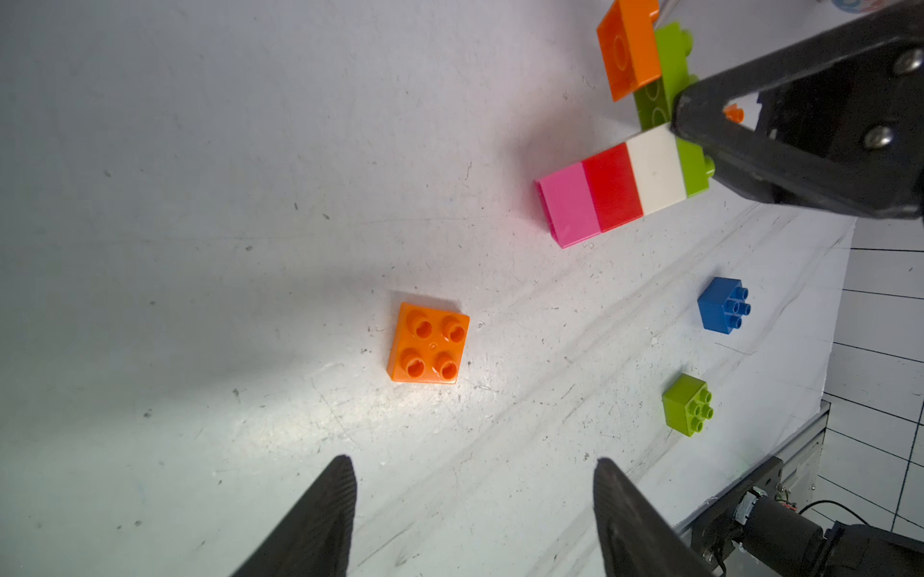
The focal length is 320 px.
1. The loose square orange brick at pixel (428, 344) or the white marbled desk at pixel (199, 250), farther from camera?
The loose square orange brick
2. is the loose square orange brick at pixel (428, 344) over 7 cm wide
Nope
